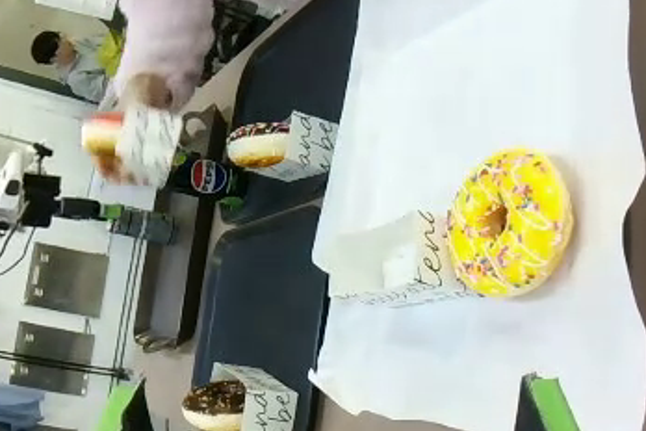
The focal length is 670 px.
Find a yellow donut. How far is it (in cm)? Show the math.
Location: (513, 223)
Edge pixels: (511, 149), (511, 296)
Size in pixels = 296 - 149 = 147 px
Actual size: about 8.8 cm
Distance from the camera = focal length * actual size / size in pixels = 670 * 8.8 / 147 = 40.1 cm
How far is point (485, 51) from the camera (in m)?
0.474
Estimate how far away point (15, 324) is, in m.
4.320
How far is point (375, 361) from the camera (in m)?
0.487
